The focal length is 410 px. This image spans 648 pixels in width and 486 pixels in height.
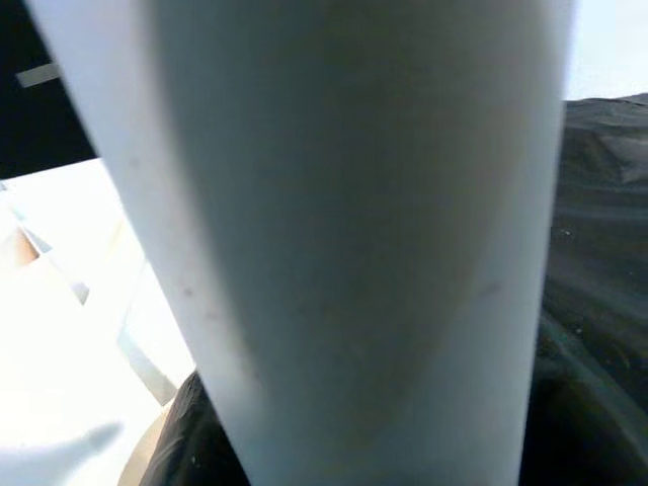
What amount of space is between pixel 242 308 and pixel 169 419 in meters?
0.028

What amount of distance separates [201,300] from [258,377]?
0.013 metres

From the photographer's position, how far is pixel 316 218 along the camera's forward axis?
45mm

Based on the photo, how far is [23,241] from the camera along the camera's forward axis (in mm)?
291

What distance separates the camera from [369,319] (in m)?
0.049

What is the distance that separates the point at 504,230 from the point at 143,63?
46 millimetres

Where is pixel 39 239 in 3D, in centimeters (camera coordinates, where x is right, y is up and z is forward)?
(-20.4, -0.1, 29.3)

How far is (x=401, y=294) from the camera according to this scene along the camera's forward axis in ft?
0.159

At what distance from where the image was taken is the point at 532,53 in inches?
3.22

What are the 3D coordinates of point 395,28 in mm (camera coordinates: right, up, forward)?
(7, 21, 41)

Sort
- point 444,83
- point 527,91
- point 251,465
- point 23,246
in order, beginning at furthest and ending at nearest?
point 23,246, point 527,91, point 251,465, point 444,83

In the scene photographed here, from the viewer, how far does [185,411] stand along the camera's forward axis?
0.063m

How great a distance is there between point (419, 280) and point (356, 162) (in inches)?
0.63

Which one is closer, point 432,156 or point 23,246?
point 432,156

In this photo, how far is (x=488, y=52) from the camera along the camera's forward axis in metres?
0.042

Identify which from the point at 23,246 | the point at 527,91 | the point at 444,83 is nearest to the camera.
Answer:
the point at 444,83

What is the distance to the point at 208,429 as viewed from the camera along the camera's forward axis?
62 millimetres

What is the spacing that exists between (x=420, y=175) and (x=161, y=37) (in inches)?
1.22

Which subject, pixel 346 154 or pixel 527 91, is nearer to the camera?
pixel 346 154

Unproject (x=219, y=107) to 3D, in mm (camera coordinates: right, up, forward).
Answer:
(-11, 14, 43)

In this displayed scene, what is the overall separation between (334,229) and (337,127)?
0.035 feet

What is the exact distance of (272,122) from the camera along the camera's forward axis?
0.042 metres
